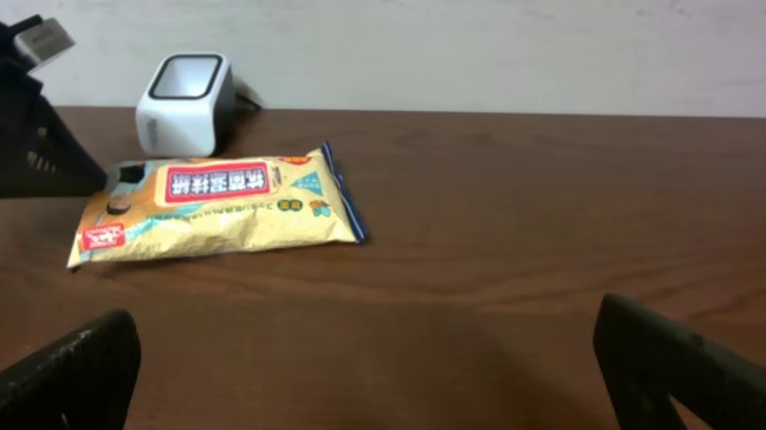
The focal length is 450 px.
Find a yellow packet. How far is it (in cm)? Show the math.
Location: (182, 207)
Endpoints: (82, 216), (345, 192)
Apparent span = sqrt((345 - 82)^2 + (216 - 192)^2) = 264 px
Actual span ≈ 21.4 cm
Depth = focal length * actual span / apparent span = 450 * 21.4 / 264 = 36.5 cm
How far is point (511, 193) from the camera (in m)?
0.424
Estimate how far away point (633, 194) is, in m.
0.416
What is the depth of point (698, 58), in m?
0.527
